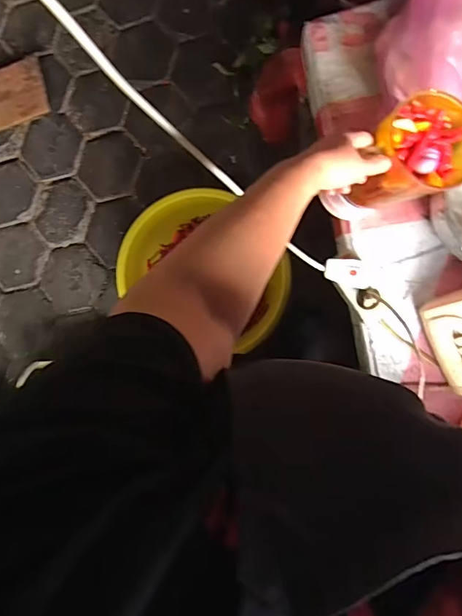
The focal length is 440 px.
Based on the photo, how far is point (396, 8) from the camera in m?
0.680

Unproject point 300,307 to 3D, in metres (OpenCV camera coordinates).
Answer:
(0.187, -0.009, 1.218)

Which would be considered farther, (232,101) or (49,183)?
(49,183)

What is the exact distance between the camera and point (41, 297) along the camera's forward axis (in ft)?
4.456

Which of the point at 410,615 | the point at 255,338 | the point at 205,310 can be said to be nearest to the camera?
the point at 410,615

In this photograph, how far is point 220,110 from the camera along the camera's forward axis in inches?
48.09

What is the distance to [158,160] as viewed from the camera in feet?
4.222

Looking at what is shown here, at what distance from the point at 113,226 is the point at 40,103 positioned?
1.311ft

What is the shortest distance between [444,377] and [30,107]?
1.234 meters

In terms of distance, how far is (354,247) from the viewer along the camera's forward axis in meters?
0.730

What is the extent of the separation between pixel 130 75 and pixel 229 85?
326 mm

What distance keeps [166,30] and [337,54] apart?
0.796m

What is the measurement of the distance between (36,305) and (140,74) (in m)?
0.786

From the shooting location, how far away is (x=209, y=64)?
1224 millimetres

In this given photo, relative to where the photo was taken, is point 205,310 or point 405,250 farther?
point 405,250

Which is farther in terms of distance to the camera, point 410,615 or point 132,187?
point 132,187

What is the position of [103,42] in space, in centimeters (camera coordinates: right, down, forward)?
(-39.4, -82.6, 128.3)

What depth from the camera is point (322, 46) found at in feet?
2.317

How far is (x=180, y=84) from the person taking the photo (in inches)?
50.20

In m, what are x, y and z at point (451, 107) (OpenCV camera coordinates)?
(0.257, -0.237, 0.504)

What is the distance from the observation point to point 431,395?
75.6 centimetres

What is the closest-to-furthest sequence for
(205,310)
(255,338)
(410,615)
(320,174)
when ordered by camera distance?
(410,615), (205,310), (320,174), (255,338)

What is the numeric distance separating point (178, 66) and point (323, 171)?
103.7cm
